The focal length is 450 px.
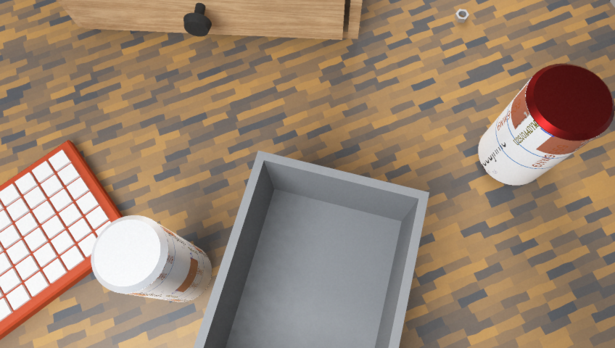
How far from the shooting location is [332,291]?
416mm

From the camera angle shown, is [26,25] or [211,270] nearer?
[211,270]

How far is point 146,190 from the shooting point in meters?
0.46

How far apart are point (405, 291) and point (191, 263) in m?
0.17

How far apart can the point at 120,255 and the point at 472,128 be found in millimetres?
355

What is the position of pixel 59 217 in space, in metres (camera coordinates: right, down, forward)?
(-0.241, 0.043, 0.437)

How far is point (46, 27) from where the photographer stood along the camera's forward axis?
52.6 cm

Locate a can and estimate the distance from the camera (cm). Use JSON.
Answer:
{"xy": [546, 123], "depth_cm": 33.5}

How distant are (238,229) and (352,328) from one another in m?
0.14

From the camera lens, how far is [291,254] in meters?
0.43

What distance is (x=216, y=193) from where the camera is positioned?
45.3cm

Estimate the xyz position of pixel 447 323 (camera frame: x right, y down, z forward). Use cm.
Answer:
(12.7, 13.6, 40.7)

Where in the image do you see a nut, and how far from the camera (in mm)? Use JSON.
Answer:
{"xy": [462, 13], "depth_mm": 508}

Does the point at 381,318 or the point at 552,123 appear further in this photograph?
the point at 381,318

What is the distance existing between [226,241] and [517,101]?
0.946 feet

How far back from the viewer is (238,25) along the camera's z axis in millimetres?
479

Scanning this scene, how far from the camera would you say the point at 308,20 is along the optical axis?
464 mm

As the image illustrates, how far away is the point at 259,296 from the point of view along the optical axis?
1.369 ft

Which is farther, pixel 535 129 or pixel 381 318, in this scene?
pixel 381 318
